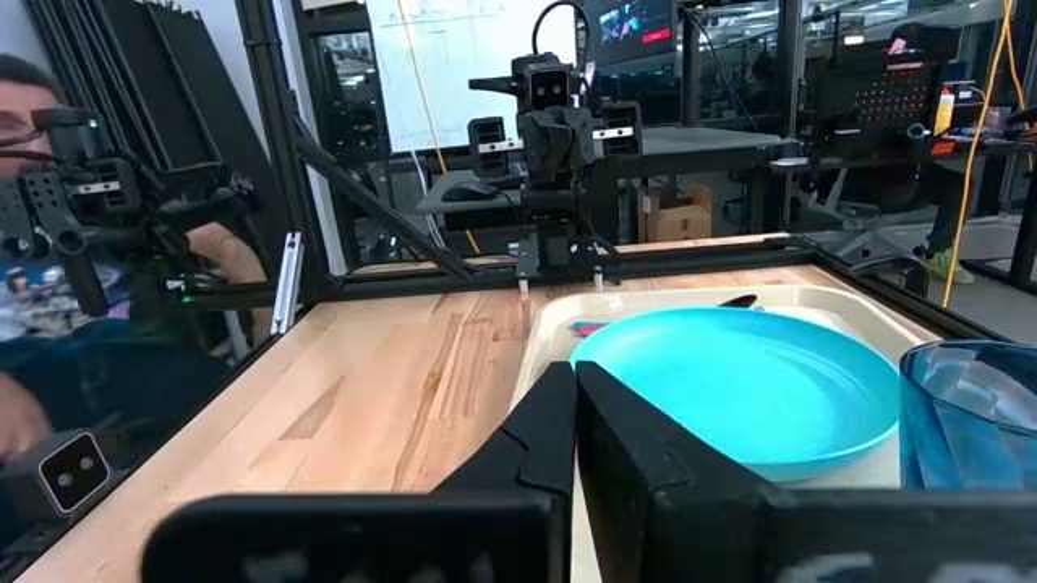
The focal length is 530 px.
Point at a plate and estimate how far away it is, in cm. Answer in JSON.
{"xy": [746, 386], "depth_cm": 44.1}
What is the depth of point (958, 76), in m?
2.220
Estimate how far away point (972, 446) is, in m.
0.206
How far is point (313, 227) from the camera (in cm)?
74.3
